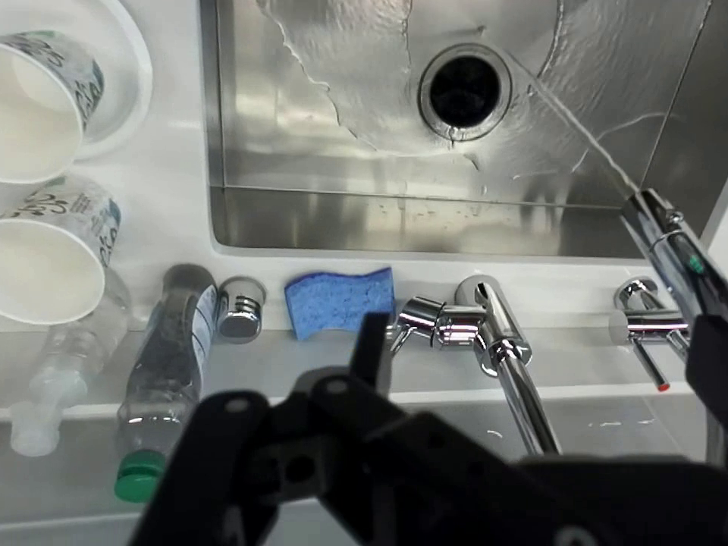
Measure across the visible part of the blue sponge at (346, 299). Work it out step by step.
True size ≈ 10.8 cm
Opposite edges: (288, 309), (393, 292)
Size in pixels = √((393 − 288)² + (309 − 292)²) = 106 px
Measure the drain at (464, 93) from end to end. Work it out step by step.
True size ≈ 11.4 cm
Opposite edges: (464, 44), (464, 140)
Size in pixels = 140 − 44 = 96 px
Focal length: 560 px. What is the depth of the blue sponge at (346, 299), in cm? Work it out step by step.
Depth = focal length × true size ÷ size in pixels = 560 × 10.8 ÷ 106 = 57.1 cm
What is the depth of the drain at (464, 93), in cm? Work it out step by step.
Depth = focal length × true size ÷ size in pixels = 560 × 11.4 ÷ 96 = 66.5 cm
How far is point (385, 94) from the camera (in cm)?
66.0
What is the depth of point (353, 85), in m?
0.647
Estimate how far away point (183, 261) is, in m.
0.532
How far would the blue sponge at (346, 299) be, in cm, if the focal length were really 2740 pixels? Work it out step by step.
Depth = focal length × true size ÷ size in pixels = 2740 × 10.8 ÷ 106 = 279.2 cm
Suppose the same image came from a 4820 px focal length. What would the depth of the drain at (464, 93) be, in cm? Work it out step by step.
Depth = focal length × true size ÷ size in pixels = 4820 × 11.4 ÷ 96 = 572.4 cm
